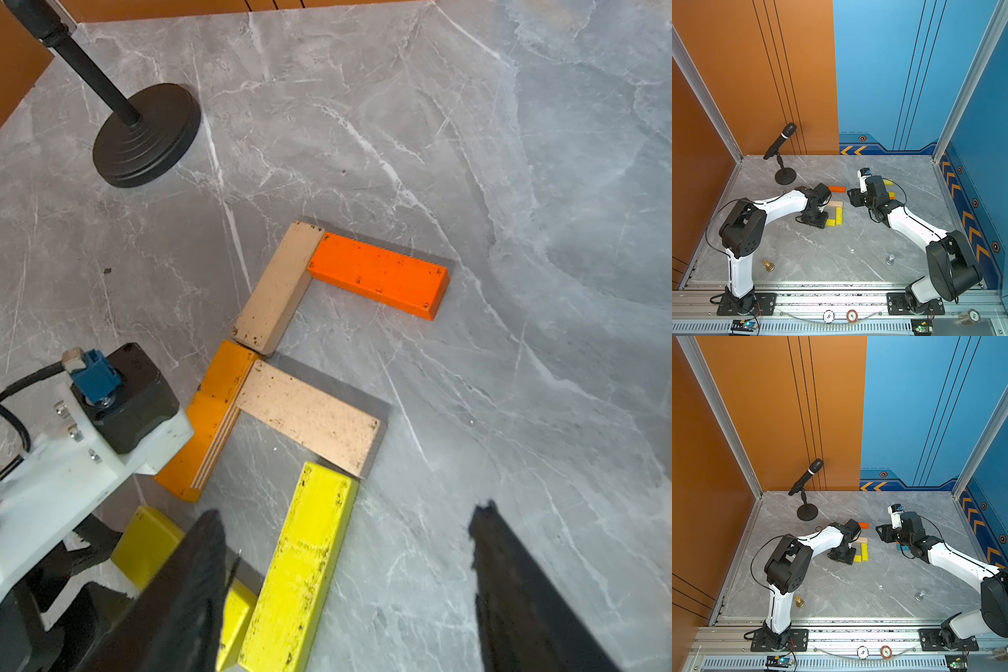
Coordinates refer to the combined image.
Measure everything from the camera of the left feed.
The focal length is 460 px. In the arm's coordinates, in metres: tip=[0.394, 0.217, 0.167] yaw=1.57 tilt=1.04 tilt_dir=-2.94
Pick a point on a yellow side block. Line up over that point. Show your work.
Yellow side block: at (299, 571)
Spot straight below the gripper: (454, 556)
Error right in the image ~ -0.073 m
Error up in the image ~ -0.006 m
Image right, in the arm's axes = (cos(yaw), sin(yaw)) = (cos(1.57), sin(1.57)) = (0.001, 1.000)
Image up, in the arm's axes = (-sin(yaw), cos(yaw)) = (-1.000, 0.001)
Move = error right * image right + error up * image up = -0.073 * (0.001, 1.000) + (-0.006) * (-1.000, 0.001) = (0.006, -0.073) m
Target = tip + move = (0.394, 0.217) + (0.006, -0.073) = (0.400, 0.144) m
Distance to move = sqrt(0.006**2 + (-0.073)**2) = 0.073 m
Lined up before moving (within 0.02 m)? 0.073 >= 0.02, so no
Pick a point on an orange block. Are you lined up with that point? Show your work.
Orange block: at (210, 419)
Spot straight below the gripper: (454, 556)
Error right in the image ~ -0.137 m
Error up in the image ~ 0.067 m
Image right, in the arm's axes = (cos(yaw), sin(yaw)) = (cos(1.57), sin(1.57)) = (0.001, 1.000)
Image up, in the arm's axes = (-sin(yaw), cos(yaw)) = (-1.000, 0.001)
Move = error right * image right + error up * image up = -0.137 * (0.001, 1.000) + 0.067 * (-1.000, 0.001) = (-0.067, -0.137) m
Target = tip + move = (0.394, 0.217) + (-0.067, -0.137) = (0.327, 0.080) m
Distance to move = sqrt((-0.067)**2 + (-0.137)**2) = 0.153 m
Lined up (within 0.02 m)? 0.153 >= 0.02, so no
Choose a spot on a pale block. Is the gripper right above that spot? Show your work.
Pale block: at (276, 289)
Spot straight below the gripper: (454, 556)
Error right in the image ~ -0.099 m
Error up in the image ~ 0.143 m
Image right, in the arm's axes = (cos(yaw), sin(yaw)) = (cos(1.57), sin(1.57)) = (0.001, 1.000)
Image up, in the arm's axes = (-sin(yaw), cos(yaw)) = (-1.000, 0.001)
Move = error right * image right + error up * image up = -0.099 * (0.001, 1.000) + 0.143 * (-1.000, 0.001) = (-0.143, -0.099) m
Target = tip + move = (0.394, 0.217) + (-0.143, -0.099) = (0.251, 0.118) m
Distance to move = sqrt((-0.143)**2 + (-0.099)**2) = 0.174 m
Lined up (within 0.02 m)? 0.174 >= 0.02, so no
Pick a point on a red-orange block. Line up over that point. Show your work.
Red-orange block: at (378, 275)
Spot straight below the gripper: (454, 556)
Error right in the image ~ -0.028 m
Error up in the image ~ 0.141 m
Image right, in the arm's axes = (cos(yaw), sin(yaw)) = (cos(1.57), sin(1.57)) = (0.001, 1.000)
Image up, in the arm's axes = (-sin(yaw), cos(yaw)) = (-1.000, 0.001)
Move = error right * image right + error up * image up = -0.028 * (0.001, 1.000) + 0.141 * (-1.000, 0.001) = (-0.141, -0.028) m
Target = tip + move = (0.394, 0.217) + (-0.141, -0.028) = (0.253, 0.189) m
Distance to move = sqrt((-0.141)**2 + (-0.028)**2) = 0.144 m
Lined up before moving (within 0.02 m)? 0.144 >= 0.02, so no
